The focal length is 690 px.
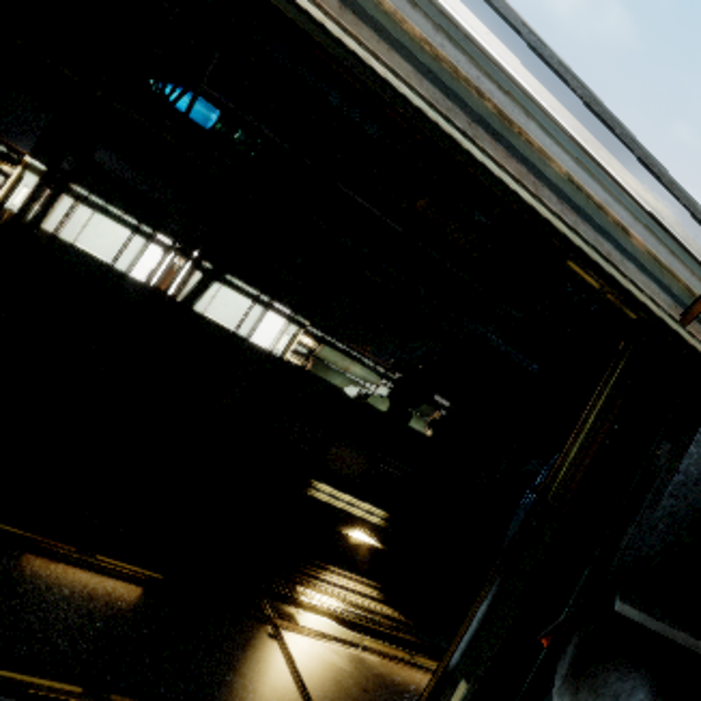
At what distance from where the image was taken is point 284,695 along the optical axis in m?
5.80

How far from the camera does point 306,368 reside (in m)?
10.5

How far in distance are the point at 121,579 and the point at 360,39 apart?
5.61 metres

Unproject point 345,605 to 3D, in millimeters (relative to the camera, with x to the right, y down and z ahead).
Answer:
(33, 2848, 8283)

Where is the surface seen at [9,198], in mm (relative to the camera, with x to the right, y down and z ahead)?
(-3874, -1840, 8610)

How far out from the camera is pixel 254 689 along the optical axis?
5670mm

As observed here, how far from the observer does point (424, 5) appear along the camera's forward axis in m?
1.88

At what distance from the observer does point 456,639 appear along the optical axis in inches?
88.0

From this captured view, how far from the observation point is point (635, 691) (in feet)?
4.28

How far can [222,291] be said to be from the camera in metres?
9.78

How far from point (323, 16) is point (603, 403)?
1.44 m

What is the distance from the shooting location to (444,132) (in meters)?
1.51

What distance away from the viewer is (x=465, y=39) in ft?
6.47

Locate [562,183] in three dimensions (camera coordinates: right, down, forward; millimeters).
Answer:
(645, -507, 1956)

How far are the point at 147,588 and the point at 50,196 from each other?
196 inches

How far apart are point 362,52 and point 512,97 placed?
2.66ft
